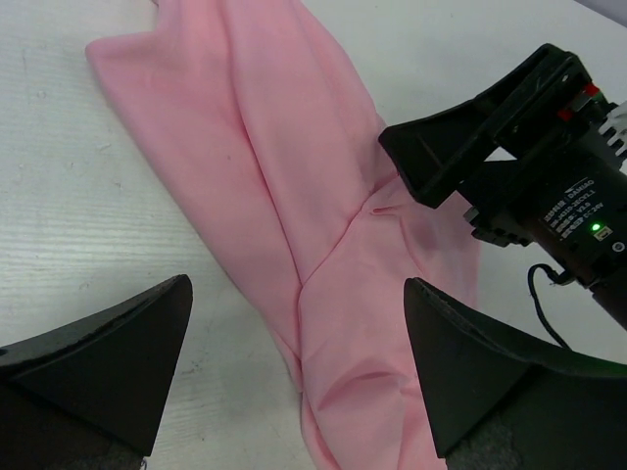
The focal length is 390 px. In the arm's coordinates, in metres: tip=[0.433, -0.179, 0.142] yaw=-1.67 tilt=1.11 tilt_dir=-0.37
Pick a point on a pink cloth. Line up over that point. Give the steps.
Pink cloth: at (247, 108)
Where the gripper would land: (217, 289)
Error right in the image ~ 0.010 m
Error up in the image ~ 0.128 m
Image right, in the arm's axes = (cos(yaw), sin(yaw)) = (cos(-1.67), sin(-1.67)) = (-0.099, -0.995)
Image up, in the arm's axes = (-sin(yaw), cos(yaw)) = (0.995, -0.099)
Move = error right * image right + error up * image up = 0.010 * (-0.099, -0.995) + 0.128 * (0.995, -0.099) = (0.126, -0.023) m
Goal = tip + move = (0.433, -0.179) + (0.126, -0.023) = (0.559, -0.202) m
Length of the move = sqrt(0.126**2 + (-0.023)**2) = 0.128 m
Lined up before moving (within 0.02 m)? 0.128 >= 0.02, so no
